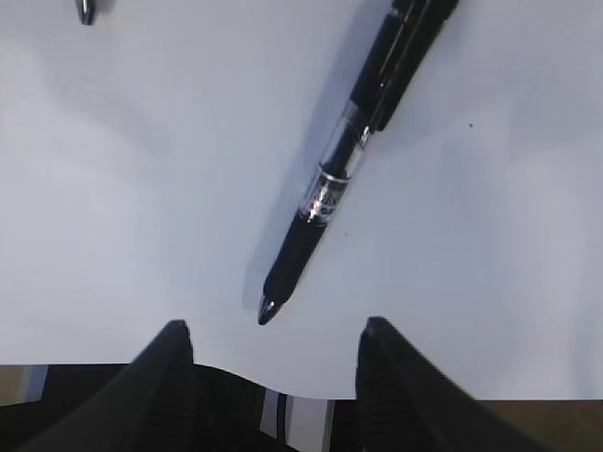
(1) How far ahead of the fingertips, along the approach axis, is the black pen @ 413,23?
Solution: 4.5 centimeters
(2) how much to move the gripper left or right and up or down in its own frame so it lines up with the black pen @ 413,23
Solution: right: 3.9 centimeters, then up: 6.7 centimeters
